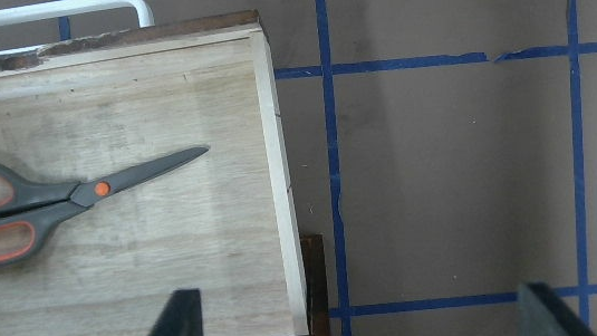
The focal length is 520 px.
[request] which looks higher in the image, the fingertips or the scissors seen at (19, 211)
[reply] the scissors seen at (19, 211)
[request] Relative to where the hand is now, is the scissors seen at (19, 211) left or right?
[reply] left
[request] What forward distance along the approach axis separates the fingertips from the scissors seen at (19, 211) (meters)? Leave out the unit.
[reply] 0.215
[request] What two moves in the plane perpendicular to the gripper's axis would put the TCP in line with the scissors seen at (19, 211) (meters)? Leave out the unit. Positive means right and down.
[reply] [-0.231, 0.039]
